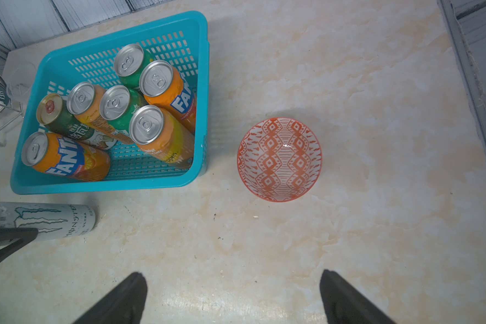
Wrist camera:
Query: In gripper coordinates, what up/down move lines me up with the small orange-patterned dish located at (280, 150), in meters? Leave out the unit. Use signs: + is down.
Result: 0.021
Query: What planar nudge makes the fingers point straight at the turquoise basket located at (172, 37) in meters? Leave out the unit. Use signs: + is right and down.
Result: (-0.110, -0.135)
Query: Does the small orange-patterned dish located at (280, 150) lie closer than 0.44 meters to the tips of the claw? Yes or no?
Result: Yes
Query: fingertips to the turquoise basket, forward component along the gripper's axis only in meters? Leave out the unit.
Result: 0.315
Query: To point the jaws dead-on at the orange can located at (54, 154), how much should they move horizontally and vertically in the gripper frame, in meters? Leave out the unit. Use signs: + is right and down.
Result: (-0.285, 0.021)
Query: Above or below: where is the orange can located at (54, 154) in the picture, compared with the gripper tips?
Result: Above
